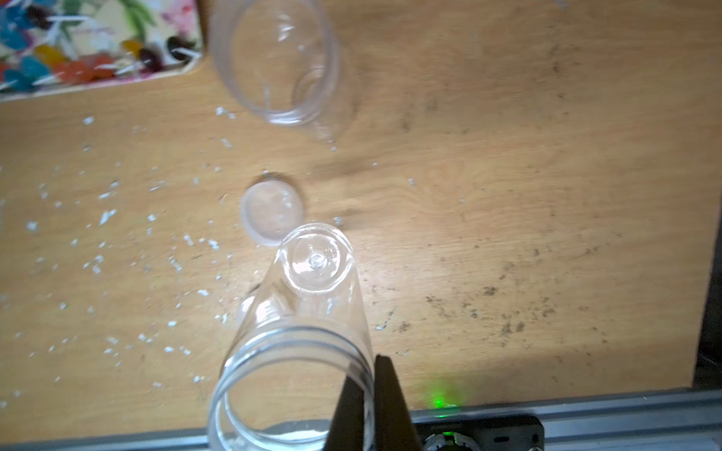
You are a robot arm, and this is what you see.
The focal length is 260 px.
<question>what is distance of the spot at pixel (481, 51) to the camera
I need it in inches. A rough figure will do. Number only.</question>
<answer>8</answer>
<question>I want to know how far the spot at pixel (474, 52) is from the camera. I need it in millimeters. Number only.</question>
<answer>209</answer>
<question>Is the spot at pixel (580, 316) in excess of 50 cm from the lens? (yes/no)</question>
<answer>no</answer>
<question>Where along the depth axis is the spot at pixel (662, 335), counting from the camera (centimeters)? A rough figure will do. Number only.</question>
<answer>26</answer>
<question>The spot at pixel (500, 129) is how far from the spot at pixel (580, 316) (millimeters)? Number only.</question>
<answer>190</answer>
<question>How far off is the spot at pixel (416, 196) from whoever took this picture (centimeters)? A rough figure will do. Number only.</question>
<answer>24</answer>
